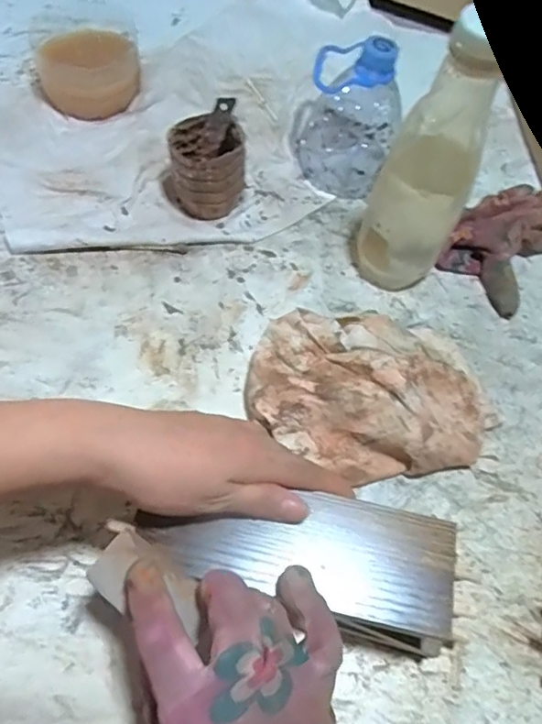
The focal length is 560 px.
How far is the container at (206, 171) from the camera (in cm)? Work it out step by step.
Endpoints: (206, 113), (206, 220)
Actual span ~ 9.9 cm
Apparent span = 220 - 113 = 107 px
Distance from the camera = focal length * actual span / apparent span = 560 * 9.9 / 107 = 51.8 cm
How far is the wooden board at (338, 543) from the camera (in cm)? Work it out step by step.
Endpoints: (136, 515), (453, 593)
Actual span ~ 18.6 cm
Apparent span = sqrt((453 - 136)**2 + (593 - 515)**2) = 326 px
Distance from the camera = focal length * actual span / apparent span = 560 * 18.6 / 326 = 32.0 cm
